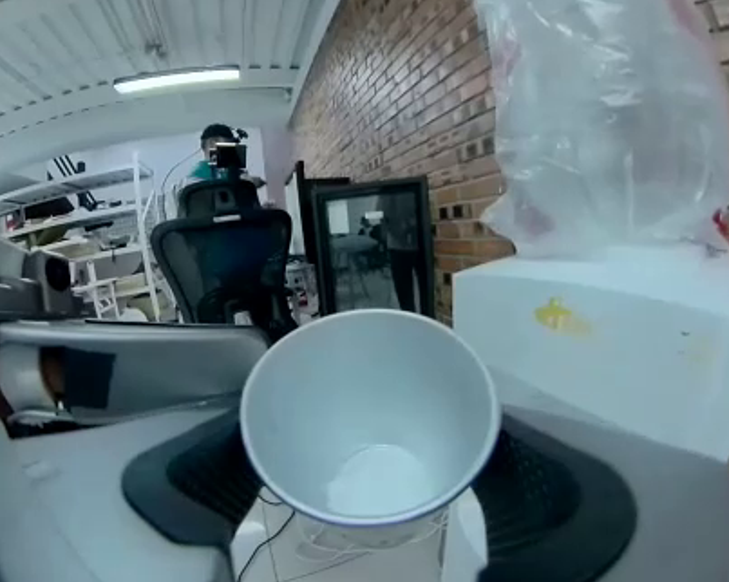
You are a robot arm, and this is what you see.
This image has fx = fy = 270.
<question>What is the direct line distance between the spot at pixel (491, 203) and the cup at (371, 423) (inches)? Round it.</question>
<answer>30 inches</answer>
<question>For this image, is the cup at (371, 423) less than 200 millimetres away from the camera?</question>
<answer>Yes</answer>
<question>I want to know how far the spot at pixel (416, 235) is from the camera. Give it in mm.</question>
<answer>790 millimetres</answer>
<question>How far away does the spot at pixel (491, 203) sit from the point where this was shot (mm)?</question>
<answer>697 millimetres</answer>
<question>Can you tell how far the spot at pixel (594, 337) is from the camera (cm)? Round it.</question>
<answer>16 centimetres</answer>
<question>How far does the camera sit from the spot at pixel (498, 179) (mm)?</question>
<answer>654 millimetres</answer>
